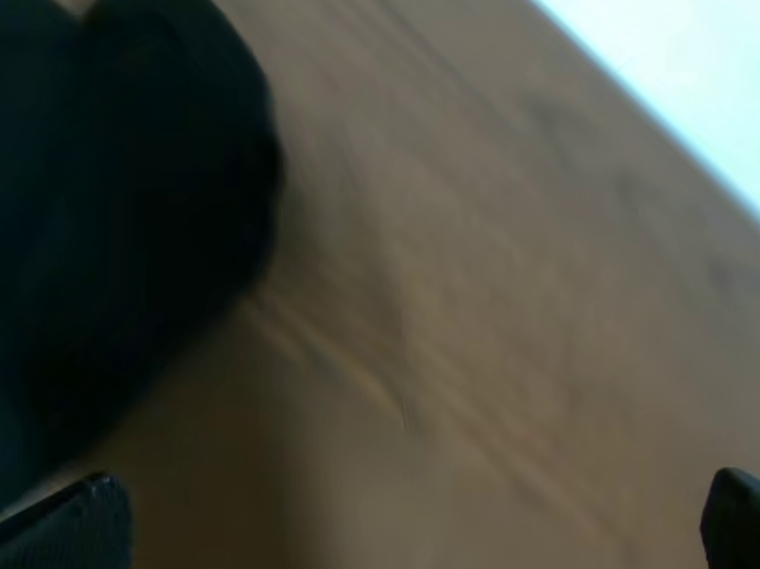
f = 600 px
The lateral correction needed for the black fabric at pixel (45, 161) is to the left.
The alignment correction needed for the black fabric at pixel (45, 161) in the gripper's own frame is 5 in to the left and 1 in up.
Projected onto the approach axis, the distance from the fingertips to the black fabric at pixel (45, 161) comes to 5 in.
